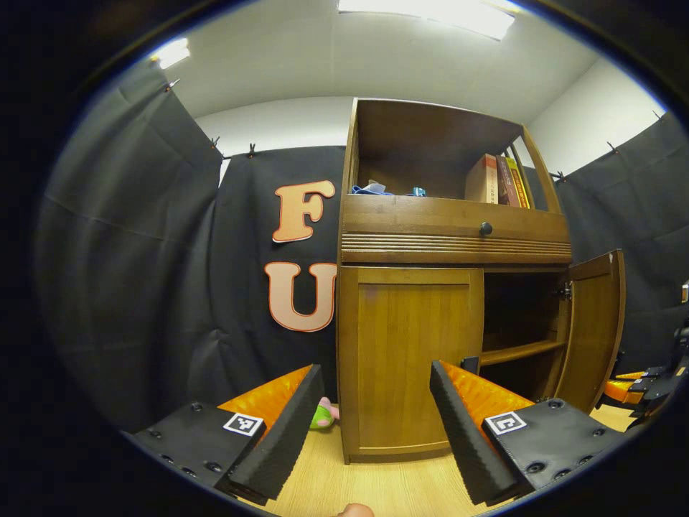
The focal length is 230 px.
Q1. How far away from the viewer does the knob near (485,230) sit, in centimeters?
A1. It's 38.4 centimeters away.

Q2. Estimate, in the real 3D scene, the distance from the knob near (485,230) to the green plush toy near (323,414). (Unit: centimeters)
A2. approx 73.2 centimeters

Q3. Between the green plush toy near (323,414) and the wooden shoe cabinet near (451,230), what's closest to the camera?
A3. The wooden shoe cabinet is nearer.

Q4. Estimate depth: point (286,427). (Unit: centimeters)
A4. It's about 7.3 centimeters away.

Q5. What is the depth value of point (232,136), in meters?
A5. It's roughly 1.529 meters from the lens.

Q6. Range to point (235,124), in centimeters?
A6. It's roughly 157.0 centimeters from the lens.

